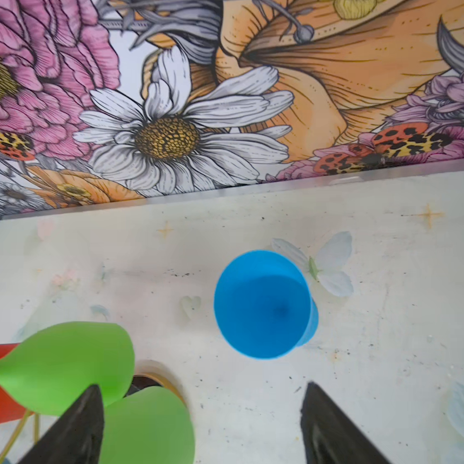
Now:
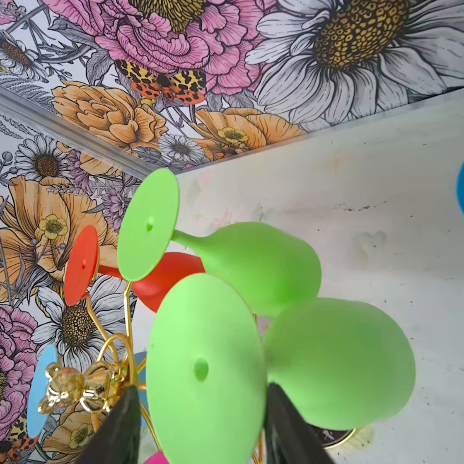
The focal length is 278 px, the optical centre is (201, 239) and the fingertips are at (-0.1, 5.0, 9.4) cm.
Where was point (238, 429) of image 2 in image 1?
out of view
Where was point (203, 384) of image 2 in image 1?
out of view
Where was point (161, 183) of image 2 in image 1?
out of view
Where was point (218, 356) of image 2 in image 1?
out of view
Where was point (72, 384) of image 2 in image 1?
out of view
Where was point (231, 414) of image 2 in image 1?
out of view
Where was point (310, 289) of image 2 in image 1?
[123, 378]
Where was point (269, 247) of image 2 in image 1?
[77, 351]
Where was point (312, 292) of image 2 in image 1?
[125, 380]
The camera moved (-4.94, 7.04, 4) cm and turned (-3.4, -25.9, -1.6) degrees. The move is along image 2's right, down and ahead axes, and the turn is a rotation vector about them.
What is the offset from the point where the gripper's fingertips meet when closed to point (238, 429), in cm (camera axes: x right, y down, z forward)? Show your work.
In image 1: out of view, so can't triangulate
Depth by eye ≈ 9.6 cm
Right of the camera ≈ 1.3 cm
Down from the camera ≈ 6.1 cm
Offset = (right, down, depth) - fingertips = (1.3, 6.1, 9.6) - (-0.1, 5.0, 9.4) = (1.4, 1.1, 0.2) cm
Between the fingers? maybe
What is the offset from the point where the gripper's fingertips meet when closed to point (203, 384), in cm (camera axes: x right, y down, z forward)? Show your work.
In image 1: out of view, so can't triangulate
Depth by eye ≈ 11.5 cm
Right of the camera ≈ 0.1 cm
Down from the camera ≈ 5.6 cm
Offset = (right, down, depth) - fingertips = (0.1, 5.6, 11.5) - (-0.1, 5.0, 9.4) = (0.2, 0.6, 2.1) cm
Between the fingers? no
